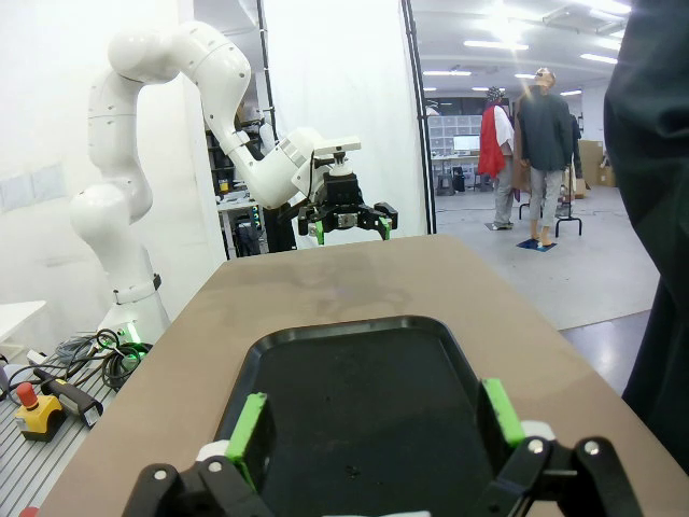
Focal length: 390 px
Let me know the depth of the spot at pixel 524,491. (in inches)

3.0 inches

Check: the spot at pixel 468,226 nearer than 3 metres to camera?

Nope

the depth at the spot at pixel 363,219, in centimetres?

57.8 centimetres

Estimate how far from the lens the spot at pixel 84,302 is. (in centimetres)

180.5 centimetres

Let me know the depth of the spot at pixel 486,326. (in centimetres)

50.6 centimetres

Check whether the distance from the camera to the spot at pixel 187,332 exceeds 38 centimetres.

Yep

